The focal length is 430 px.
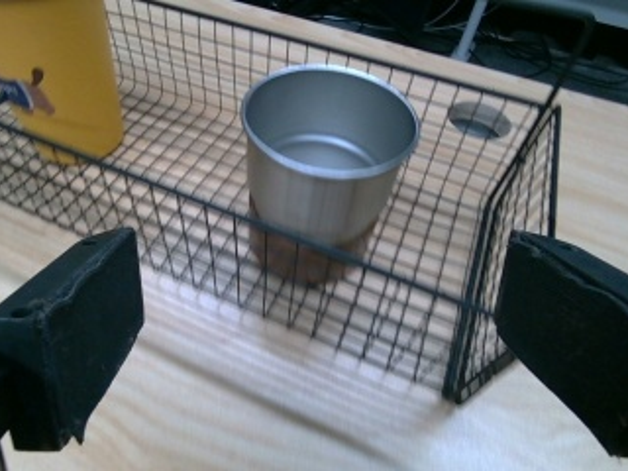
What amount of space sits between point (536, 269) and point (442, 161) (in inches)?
9.41

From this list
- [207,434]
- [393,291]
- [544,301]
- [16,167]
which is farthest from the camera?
[16,167]

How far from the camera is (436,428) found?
7.57 inches

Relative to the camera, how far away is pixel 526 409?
20.3 centimetres

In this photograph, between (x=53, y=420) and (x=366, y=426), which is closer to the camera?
(x=53, y=420)

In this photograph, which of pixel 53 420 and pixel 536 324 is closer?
pixel 53 420

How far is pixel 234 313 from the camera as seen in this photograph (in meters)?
0.218

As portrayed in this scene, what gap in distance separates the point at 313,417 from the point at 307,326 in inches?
1.74

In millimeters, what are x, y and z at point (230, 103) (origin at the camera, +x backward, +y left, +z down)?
(-331, 66, -104)

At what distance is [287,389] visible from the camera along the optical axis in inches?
7.70

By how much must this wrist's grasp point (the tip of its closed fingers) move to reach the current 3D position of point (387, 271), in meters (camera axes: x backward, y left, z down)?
(-0.036, -0.025, 0.004)

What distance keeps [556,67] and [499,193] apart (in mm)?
1758

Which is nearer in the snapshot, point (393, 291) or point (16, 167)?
point (393, 291)

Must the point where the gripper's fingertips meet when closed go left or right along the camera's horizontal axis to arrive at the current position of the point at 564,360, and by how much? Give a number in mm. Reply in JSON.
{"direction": "right", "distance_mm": 44}

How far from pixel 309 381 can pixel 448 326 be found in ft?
0.260

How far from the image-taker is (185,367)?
197 millimetres

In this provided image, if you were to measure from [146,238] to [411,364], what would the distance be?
0.159 meters

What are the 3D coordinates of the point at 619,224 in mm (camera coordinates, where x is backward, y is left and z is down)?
(-288, -195, -7)

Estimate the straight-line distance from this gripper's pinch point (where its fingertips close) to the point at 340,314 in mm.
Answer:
116

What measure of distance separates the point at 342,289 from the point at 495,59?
179.9 centimetres

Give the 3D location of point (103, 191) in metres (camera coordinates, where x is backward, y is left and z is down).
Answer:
(-0.260, 0.134, -0.028)

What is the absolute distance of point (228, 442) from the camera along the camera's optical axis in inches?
7.03

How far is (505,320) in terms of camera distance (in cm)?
9.2

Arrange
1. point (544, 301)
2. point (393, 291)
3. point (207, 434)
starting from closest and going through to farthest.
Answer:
point (544, 301), point (207, 434), point (393, 291)

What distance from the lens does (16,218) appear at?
241 mm

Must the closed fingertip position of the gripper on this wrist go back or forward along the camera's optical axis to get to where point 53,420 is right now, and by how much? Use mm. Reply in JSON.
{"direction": "back", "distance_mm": 53}

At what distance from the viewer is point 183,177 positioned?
27.4 centimetres
